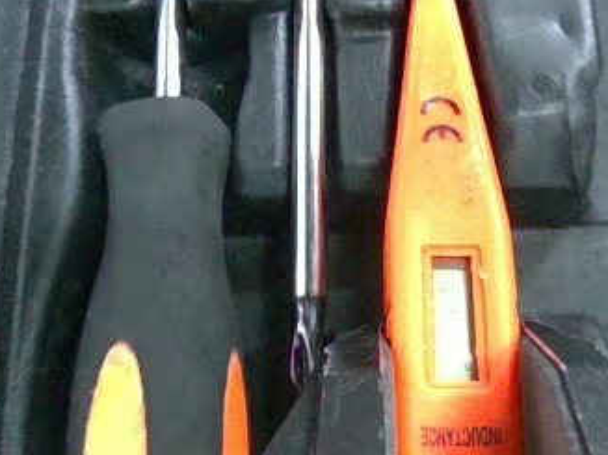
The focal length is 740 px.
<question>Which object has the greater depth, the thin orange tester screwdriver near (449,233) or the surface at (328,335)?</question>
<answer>the surface at (328,335)</answer>
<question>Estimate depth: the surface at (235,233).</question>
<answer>117 millimetres</answer>
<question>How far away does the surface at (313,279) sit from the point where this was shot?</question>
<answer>106 millimetres</answer>
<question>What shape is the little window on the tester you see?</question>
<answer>It's a narrow rectangle.</answer>
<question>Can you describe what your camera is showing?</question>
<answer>I see a close-up of hand tools lying in a black molded tray, with dark gripper jaws at the bottom around an orange tester.</answer>
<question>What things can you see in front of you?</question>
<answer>I can see a dark-handled tool with orange accents, a shiny metal rod, an orange tester, a black molded tray and dark gripper jaws.</answer>
